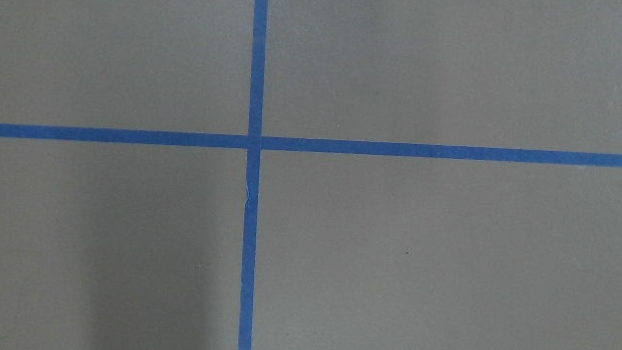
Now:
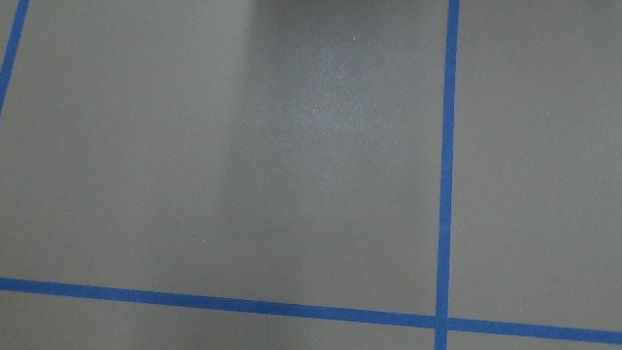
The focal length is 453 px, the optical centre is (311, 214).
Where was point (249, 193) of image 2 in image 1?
[35, 5]
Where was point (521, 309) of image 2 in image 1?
[339, 126]
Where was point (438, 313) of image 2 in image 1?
[250, 132]
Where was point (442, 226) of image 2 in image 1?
[257, 39]
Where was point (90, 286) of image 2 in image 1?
out of view
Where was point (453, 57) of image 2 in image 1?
out of view
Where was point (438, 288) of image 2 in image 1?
[251, 106]
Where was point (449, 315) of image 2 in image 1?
[262, 134]
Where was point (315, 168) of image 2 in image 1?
out of view
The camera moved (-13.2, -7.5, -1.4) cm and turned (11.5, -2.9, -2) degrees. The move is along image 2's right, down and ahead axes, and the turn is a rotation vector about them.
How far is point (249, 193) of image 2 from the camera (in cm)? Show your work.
Match in image 1: (35, 5)
Lens distortion: small
With the camera's turn undone = (35, 5) rotated by (-11.5, 2.9, 2) degrees = (88, 103)
Parallax in x = 88 − 249 = -161 px
Pixels from centre = 88 − 311 = -223 px
Depth = (focal length × move right − pixels from centre × move ahead) ÷ parallax = (453 × (-13.2) − (-223) × (-1.4)) ÷ (-161) = (-5979.6 − 312.2) ÷ (-161) = -6291.8 ÷ (-161) = 39.1 cm
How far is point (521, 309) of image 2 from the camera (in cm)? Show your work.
Match in image 1: (339, 126)
Lens distortion: small
With the camera's turn undone = (339, 126) rotated by (-11.5, 2.9, 2) degrees = (363, 219)
Parallax in x = 363 − 521 = -158 px
Pixels from centre = 363 − 311 = 52 px
Depth = (focal length × move right − pixels from centre × move ahead) ÷ parallax = (453 × (-13.2) − 52 × (-1.4)) ÷ (-158) = (-5979.6 − (-72.8)) ÷ (-158) = -5906.8 ÷ (-158) = 37.4 cm
